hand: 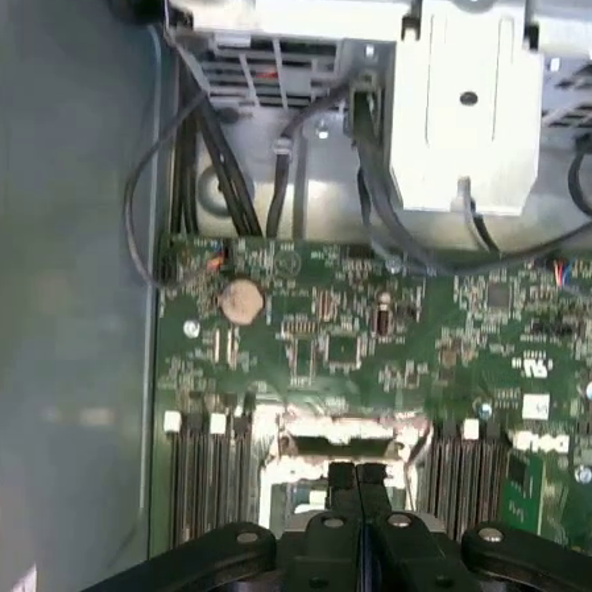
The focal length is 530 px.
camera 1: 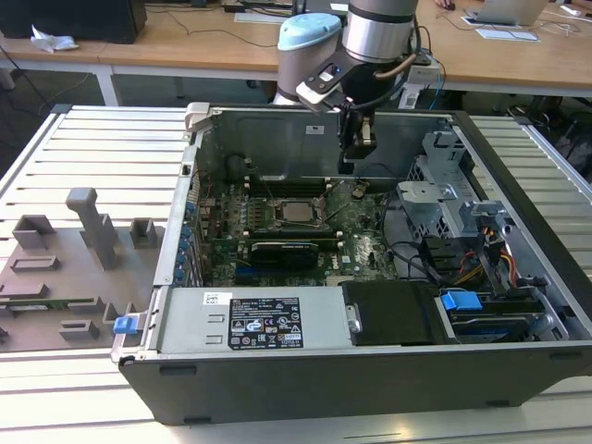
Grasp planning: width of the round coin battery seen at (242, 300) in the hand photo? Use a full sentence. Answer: The span of the round coin battery seen at (242, 300) in the hand photo from edge to edge is 20 millimeters.
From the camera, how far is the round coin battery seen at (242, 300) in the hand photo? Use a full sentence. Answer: The camera sees the round coin battery seen at (242, 300) in the hand photo at a depth of 242 millimeters.
